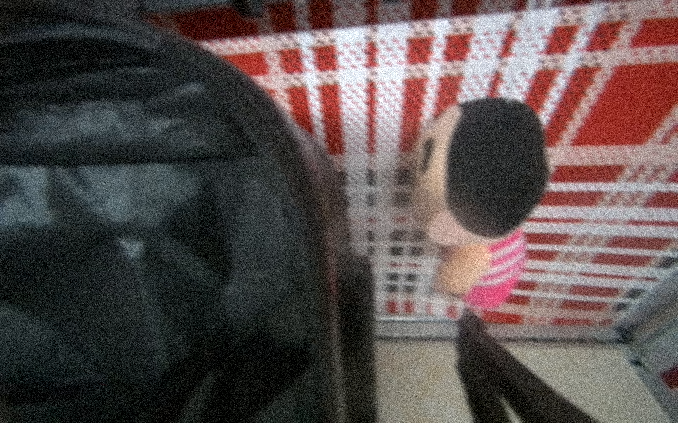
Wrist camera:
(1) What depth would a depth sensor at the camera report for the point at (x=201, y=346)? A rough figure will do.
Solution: 83 mm.
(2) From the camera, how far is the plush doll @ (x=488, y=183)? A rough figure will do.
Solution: 158 mm.
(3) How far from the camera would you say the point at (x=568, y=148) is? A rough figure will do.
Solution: 241 mm.
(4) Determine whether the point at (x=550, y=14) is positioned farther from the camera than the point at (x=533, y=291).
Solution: No.
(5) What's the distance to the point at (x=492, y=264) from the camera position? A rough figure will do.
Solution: 190 mm.
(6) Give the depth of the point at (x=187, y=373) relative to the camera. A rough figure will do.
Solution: 74 mm.
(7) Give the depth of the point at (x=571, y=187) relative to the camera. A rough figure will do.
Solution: 267 mm.
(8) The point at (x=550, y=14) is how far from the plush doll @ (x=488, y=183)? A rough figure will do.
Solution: 137 mm.
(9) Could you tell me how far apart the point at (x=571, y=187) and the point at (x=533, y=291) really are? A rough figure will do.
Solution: 185 mm.
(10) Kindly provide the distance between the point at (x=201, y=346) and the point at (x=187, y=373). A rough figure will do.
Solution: 10 mm.
